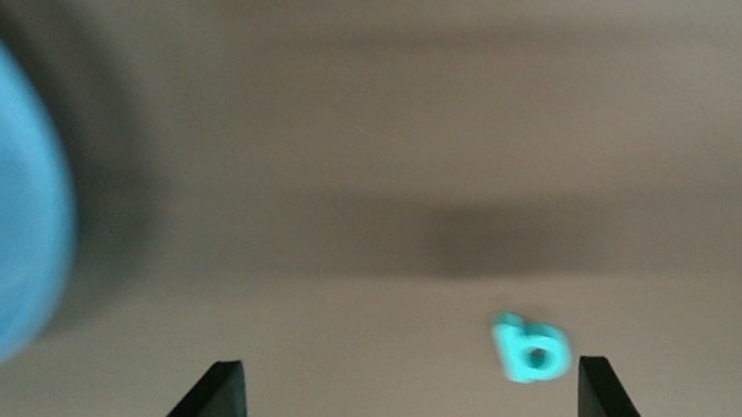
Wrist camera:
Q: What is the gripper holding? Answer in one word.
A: Nothing
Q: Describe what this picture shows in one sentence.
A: Two black gripper fingertips are above a plain greyish-brown surface with a small turquoise character-shaped piece on the right and part of a rounded blue object at the left edge.
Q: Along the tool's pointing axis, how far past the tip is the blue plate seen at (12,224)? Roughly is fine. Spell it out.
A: Forty-eight millimetres
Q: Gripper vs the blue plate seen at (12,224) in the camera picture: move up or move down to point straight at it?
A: Up
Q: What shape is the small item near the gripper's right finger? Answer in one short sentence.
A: It is shaped like a lowercase letter b or the number 6.
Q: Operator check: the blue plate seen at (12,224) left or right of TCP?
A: Left
